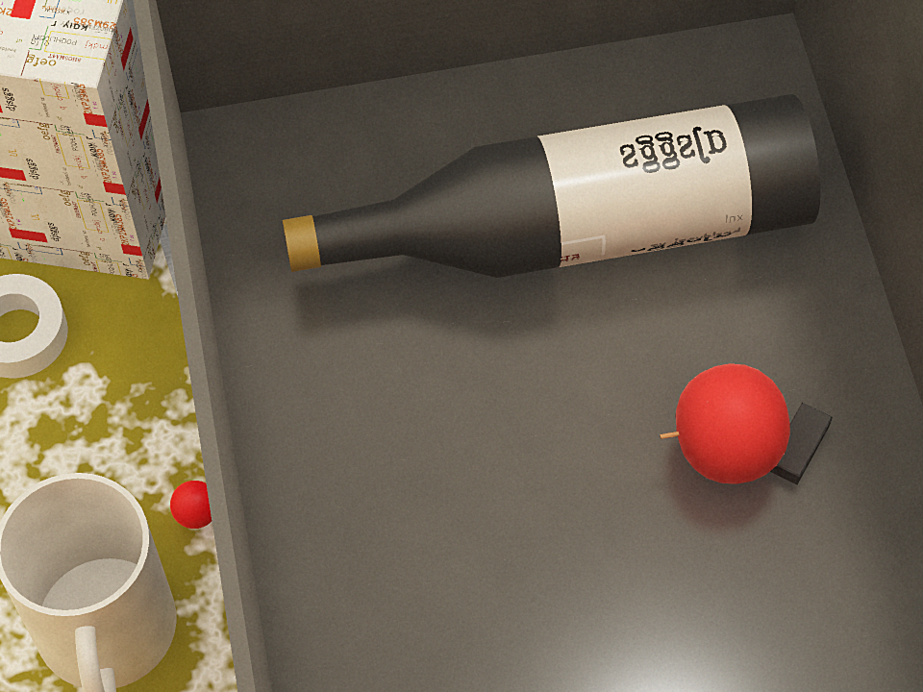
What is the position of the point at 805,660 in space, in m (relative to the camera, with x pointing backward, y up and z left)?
(-1.137, -0.167, -0.182)

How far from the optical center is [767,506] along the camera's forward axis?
118.0 cm

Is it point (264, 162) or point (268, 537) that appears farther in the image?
point (264, 162)

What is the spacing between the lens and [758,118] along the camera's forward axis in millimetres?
1210

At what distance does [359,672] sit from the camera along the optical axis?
1.14 meters

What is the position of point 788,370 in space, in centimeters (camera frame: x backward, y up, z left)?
(-121.9, -1.4, -18.6)

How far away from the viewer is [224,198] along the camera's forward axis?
1.28 metres

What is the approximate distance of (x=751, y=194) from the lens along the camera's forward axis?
120.4 centimetres

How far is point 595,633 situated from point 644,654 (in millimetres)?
28

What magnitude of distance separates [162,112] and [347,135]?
0.26 meters

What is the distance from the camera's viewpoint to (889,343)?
122.7cm

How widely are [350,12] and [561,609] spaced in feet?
1.21

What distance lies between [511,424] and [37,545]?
10.67 inches

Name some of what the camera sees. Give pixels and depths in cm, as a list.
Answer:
- bottle (588, 194): 119.2 cm

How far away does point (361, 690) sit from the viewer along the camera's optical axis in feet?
3.71

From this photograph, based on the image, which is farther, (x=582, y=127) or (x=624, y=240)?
(x=582, y=127)

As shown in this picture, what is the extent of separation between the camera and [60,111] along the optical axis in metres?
1.11
